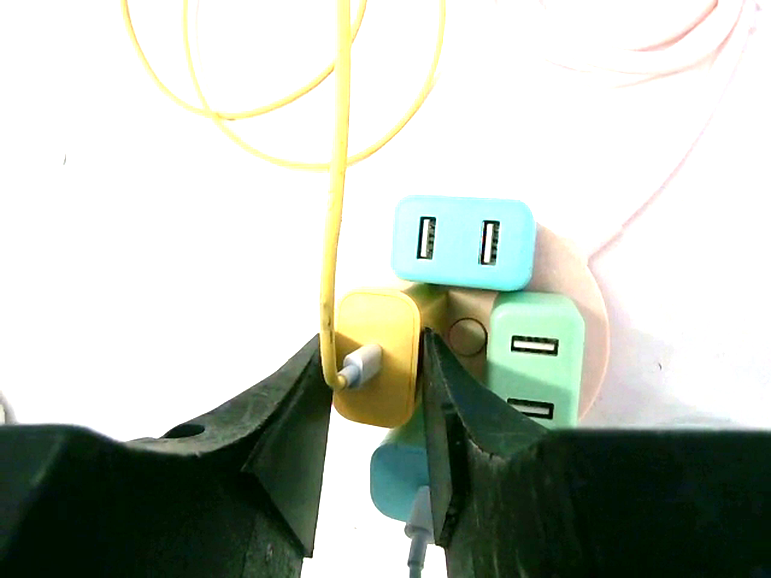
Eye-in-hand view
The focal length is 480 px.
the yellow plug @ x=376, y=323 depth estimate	6 in
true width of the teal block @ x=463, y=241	1 in
